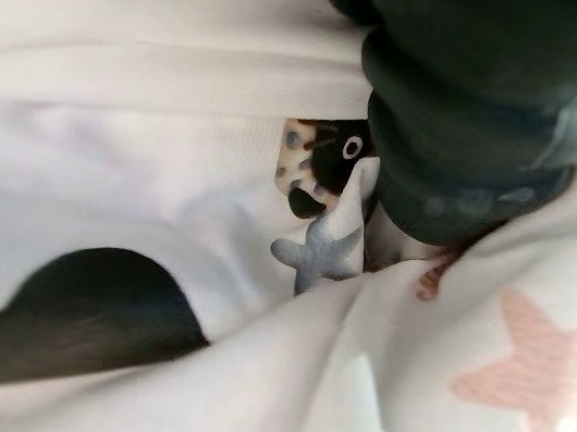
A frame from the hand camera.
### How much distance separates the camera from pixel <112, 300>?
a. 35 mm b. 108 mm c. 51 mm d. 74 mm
b

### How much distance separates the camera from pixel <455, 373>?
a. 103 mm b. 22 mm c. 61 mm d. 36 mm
c

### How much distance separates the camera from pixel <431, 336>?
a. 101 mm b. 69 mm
b

